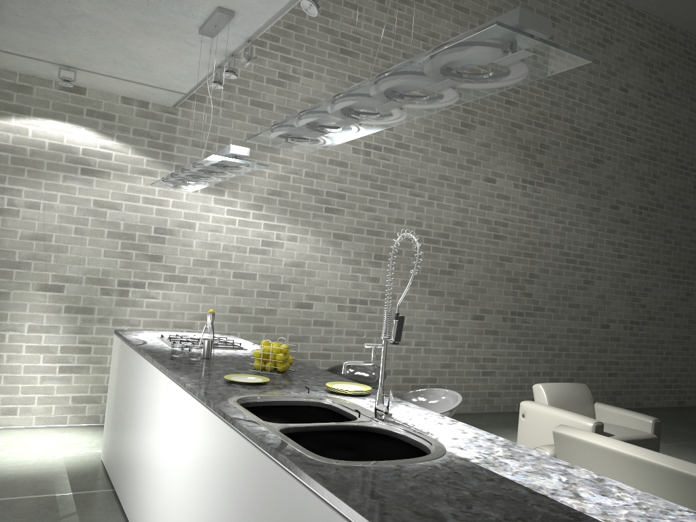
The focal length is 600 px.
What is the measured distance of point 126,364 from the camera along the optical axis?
13.0ft

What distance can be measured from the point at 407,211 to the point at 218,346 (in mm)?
3639

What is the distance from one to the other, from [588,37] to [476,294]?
4108 millimetres

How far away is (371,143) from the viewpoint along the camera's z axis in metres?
6.79

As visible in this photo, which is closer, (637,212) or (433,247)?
(433,247)

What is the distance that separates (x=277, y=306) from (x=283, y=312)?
0.09 meters

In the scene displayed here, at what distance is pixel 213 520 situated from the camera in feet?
7.21

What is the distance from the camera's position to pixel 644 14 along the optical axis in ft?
29.9

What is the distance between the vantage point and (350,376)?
4258mm

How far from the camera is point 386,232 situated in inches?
272

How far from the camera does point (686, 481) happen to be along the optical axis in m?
3.12

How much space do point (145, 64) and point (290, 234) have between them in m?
2.31

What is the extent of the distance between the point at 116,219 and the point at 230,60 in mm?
2061

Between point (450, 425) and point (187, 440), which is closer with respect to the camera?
point (450, 425)

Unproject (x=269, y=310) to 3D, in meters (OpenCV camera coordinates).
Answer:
(-0.81, 0.51, 6.22)

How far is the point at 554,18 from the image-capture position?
8.18 m

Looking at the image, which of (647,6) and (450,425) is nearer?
(450,425)

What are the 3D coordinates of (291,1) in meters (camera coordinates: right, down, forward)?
(-0.31, -1.42, 3.30)

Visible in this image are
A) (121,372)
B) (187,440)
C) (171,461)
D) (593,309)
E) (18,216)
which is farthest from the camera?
(593,309)

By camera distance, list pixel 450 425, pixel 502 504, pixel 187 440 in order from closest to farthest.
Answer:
pixel 502 504, pixel 450 425, pixel 187 440

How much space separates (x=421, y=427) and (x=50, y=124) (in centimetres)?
447

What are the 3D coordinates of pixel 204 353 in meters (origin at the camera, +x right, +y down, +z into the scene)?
(-0.83, 0.53, 3.49)

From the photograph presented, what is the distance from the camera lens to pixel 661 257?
941 centimetres
